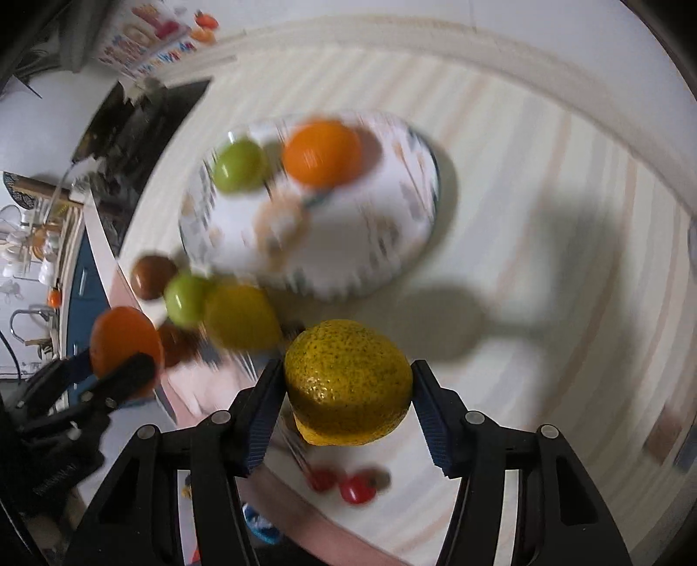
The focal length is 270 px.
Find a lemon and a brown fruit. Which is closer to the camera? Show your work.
Lemon: pixel (347, 378), depth: about 9.3 cm
Brown fruit: pixel (151, 274), depth: about 25.0 cm
Comparison: 9.3 < 25.0
Closer: lemon
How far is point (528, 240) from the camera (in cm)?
16.8
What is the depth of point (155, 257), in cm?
25.7
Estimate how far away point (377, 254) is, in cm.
19.4
